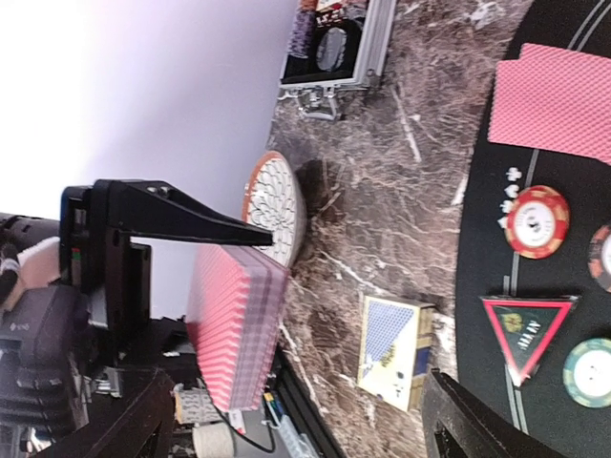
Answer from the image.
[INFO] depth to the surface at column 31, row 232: 14 cm
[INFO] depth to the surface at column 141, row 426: 7 cm
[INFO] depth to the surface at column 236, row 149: 61 cm
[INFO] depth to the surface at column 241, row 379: 12 cm
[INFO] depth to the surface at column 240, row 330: 11 cm
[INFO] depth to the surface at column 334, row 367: 35 cm
